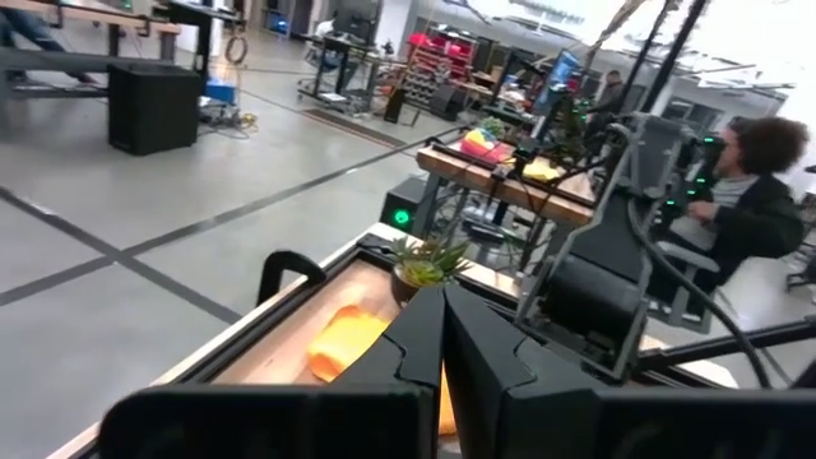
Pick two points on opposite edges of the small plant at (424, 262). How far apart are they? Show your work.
Actual size ~ 11.6 cm
Endpoints: (397, 262), (466, 262)
Size in pixels = 466 - 397 = 69 px
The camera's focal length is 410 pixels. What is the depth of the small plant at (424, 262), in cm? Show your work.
Depth = focal length * actual size / size in pixels = 410 * 11.6 / 69 = 68.9 cm
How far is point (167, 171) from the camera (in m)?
2.85
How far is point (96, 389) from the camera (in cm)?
130.2
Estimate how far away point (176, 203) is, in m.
2.52
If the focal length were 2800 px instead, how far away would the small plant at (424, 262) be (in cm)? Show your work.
Depth = focal length * actual size / size in pixels = 2800 * 11.6 / 69 = 470.7 cm
